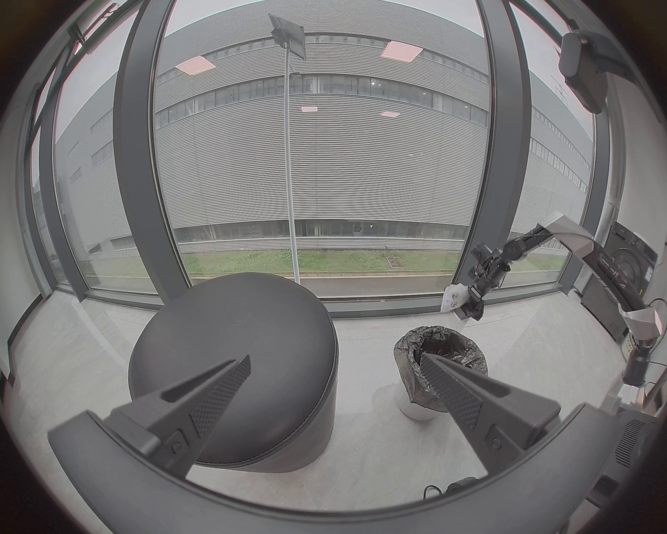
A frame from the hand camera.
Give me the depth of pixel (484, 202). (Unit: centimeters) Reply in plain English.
Relative to the camera, pixel (484, 202) sits at a depth of 62 cm.
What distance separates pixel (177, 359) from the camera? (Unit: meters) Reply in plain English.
Pixel (177, 359) is at a depth of 0.16 m.
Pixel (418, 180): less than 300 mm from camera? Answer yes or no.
No
